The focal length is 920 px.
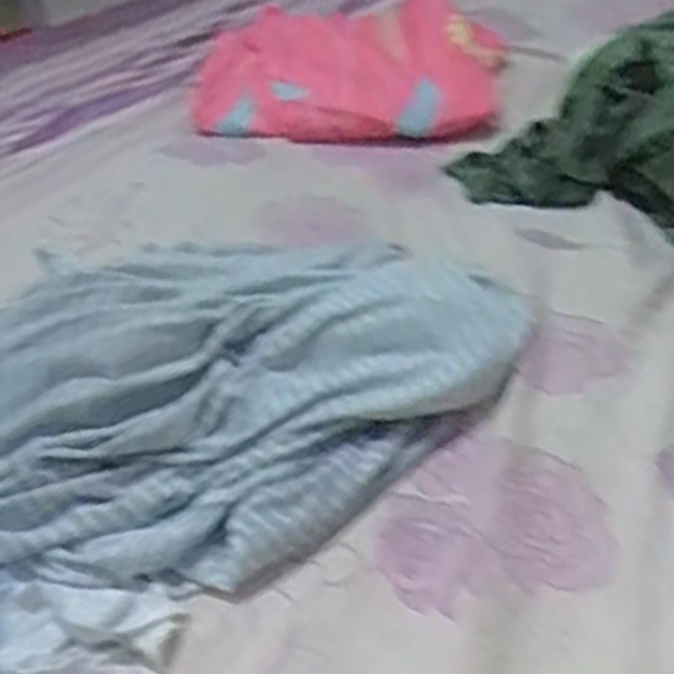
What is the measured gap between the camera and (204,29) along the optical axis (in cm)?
156.4

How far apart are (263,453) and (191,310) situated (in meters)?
0.151

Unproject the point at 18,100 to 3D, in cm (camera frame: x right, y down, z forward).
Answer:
(-46.6, -34.6, 134.1)

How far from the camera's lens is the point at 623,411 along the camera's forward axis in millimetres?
831

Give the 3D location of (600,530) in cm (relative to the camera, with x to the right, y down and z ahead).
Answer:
(21.0, 15.4, 73.2)

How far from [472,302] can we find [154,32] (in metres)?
0.871

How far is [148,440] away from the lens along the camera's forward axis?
0.752 metres

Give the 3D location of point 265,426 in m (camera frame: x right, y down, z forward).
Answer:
(-0.061, 0.076, 0.775)

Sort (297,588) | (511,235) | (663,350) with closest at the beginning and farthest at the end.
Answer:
(297,588), (663,350), (511,235)

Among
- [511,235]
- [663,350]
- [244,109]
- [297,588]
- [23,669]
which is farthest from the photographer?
[244,109]

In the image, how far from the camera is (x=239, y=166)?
114.5 centimetres

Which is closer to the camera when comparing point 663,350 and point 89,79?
point 663,350

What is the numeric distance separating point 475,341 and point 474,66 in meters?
0.595

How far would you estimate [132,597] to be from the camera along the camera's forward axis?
0.699m

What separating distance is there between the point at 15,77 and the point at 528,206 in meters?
0.786

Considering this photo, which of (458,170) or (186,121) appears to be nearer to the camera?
(458,170)

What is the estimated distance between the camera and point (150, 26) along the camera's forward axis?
1493 millimetres

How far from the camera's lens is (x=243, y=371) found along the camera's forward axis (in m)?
0.804

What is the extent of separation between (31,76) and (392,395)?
887 mm

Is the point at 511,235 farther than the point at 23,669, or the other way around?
the point at 511,235

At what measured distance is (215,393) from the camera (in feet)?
2.557

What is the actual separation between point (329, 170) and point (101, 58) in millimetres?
491

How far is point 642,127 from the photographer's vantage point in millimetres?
1065
